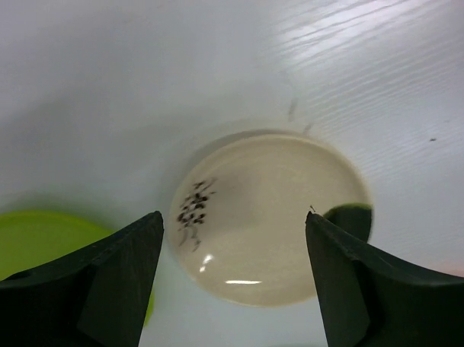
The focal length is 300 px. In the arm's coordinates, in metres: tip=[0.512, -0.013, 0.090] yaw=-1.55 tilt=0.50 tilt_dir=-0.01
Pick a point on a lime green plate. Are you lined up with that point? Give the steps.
Lime green plate: at (42, 243)
Going straight down, the gripper lands at: (235, 174)
Offset right in the image ≈ -0.150 m
Offset up in the image ≈ -0.055 m
Image right, in the arm's axes = (cos(yaw), sin(yaw)) = (cos(-1.55), sin(-1.55)) = (0.021, -1.000)
Image up, in the arm's axes = (-sin(yaw), cos(yaw)) = (1.000, 0.021)
Move = offset right × image right + offset up × image up = -0.150 × (0.021, -1.000) + (-0.055) × (1.000, 0.021) = (-0.058, 0.149) m
Goal = tip + move = (0.512, -0.013) + (-0.058, 0.149) = (0.454, 0.136) m
Distance to move = √((-0.058)² + 0.149²) = 0.160 m
Lined up (within 0.02 m)? 0.160 ≥ 0.02, so no
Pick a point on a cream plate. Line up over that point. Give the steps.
Cream plate: at (266, 216)
Going straight down, the gripper lands at: (235, 174)
Offset right in the image ≈ 0.023 m
Offset up in the image ≈ -0.037 m
Image right, in the arm's axes = (cos(yaw), sin(yaw)) = (cos(-1.55), sin(-1.55)) = (0.021, -1.000)
Image up, in the arm's axes = (-sin(yaw), cos(yaw)) = (1.000, 0.021)
Move = offset right × image right + offset up × image up = 0.023 × (0.021, -1.000) + (-0.037) × (1.000, 0.021) = (-0.037, -0.024) m
Goal = tip + move = (0.512, -0.013) + (-0.037, -0.024) = (0.475, -0.037) m
Distance to move = √((-0.037)² + (-0.024)²) = 0.044 m
Lined up already (within 0.02 m)? 0.044 ≥ 0.02, so no
